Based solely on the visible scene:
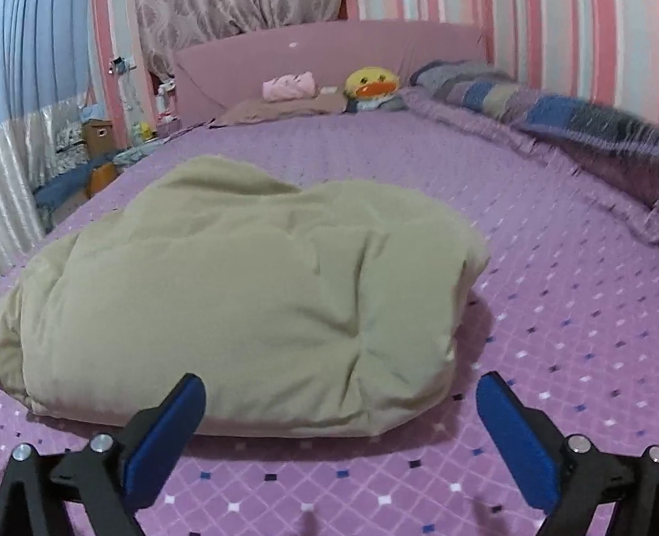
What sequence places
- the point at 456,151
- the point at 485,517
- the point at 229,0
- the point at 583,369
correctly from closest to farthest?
1. the point at 485,517
2. the point at 583,369
3. the point at 456,151
4. the point at 229,0

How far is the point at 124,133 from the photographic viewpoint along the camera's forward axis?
194.4cm

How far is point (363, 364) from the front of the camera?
0.200 m

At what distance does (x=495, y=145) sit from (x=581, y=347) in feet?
2.684

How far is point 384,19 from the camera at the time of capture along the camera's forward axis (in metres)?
1.641

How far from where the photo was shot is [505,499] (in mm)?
159

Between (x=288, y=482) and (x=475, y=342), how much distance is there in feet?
0.666

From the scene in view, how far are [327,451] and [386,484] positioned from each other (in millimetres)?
49

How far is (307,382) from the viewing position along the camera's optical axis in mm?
188

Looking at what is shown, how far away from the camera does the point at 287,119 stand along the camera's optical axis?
1.470 m

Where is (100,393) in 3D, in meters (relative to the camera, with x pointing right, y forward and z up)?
(-0.163, 0.181, -0.087)

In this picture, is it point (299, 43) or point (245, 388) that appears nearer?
point (245, 388)

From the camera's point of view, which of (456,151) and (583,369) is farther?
(456,151)

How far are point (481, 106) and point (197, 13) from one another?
179.5cm

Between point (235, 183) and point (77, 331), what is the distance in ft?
0.658

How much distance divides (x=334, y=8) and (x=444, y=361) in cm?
219.1

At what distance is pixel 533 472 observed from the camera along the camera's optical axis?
0.063 m

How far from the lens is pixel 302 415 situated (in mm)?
184

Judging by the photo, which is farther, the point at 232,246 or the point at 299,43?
the point at 299,43

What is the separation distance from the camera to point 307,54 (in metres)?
1.666

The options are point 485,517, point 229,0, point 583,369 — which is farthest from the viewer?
point 229,0

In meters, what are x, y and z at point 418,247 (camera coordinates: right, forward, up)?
(0.060, 0.216, 0.014)

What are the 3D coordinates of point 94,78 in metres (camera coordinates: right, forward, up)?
(-1.724, 1.666, 1.397)
